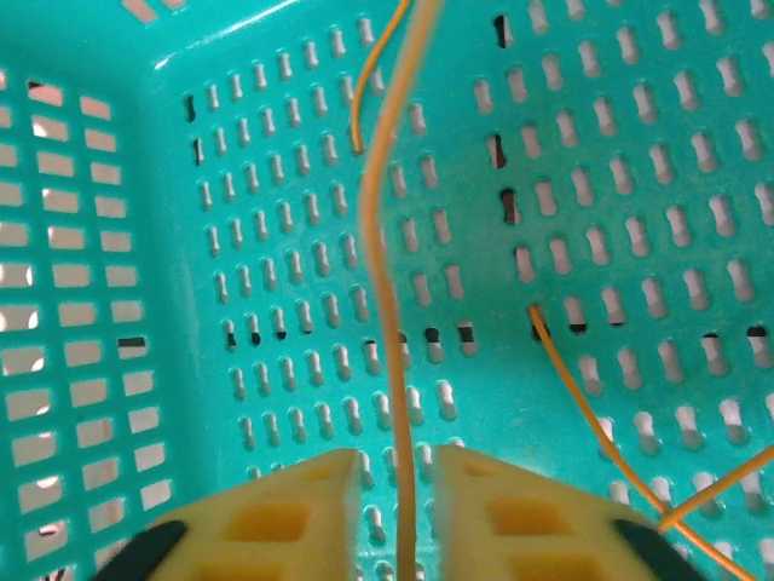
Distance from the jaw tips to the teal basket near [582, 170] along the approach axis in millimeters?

The teal basket lies ahead of the gripper tips, along the gripper axis, by 53 millimetres.

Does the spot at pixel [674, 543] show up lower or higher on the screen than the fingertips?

The spot at pixel [674, 543] is lower in the shot.

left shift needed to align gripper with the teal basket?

no

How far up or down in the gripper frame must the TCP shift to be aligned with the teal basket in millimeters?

The tool-frame vertical offset from the gripper line to the teal basket comes out to 47 millimetres up.

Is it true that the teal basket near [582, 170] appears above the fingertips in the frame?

Yes.

